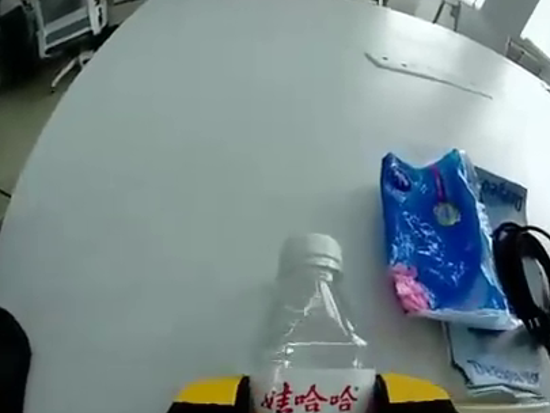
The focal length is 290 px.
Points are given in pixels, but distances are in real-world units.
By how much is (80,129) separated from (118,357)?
9.06 inches

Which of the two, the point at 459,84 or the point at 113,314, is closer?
the point at 113,314

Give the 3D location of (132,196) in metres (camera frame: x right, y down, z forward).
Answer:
(-0.106, -0.011, 0.195)

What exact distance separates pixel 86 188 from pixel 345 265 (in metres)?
0.209

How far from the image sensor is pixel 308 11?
21.52 inches

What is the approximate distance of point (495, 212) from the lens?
0.208m

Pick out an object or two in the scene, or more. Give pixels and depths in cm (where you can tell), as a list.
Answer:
- white table (196, 146): 23.0 cm
- clear water bottle (307, 336)
- blue packet (440, 234): 16.3 cm
- flat pale-blue packet (492, 349): 13.6 cm
- coiled black cable (533, 279)

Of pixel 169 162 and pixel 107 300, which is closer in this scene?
pixel 107 300

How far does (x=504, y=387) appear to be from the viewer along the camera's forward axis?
10.3 centimetres

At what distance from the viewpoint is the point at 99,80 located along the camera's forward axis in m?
0.304

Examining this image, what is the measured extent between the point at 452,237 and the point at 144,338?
199mm

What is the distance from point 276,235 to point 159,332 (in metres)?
0.094

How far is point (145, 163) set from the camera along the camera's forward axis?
0.707ft

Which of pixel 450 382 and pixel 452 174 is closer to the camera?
pixel 450 382

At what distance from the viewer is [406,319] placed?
0.510 ft

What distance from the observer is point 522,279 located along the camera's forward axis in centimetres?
15.1

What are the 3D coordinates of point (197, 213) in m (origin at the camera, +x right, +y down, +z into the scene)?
(-0.052, 0.004, 0.190)

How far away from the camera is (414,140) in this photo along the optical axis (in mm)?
271
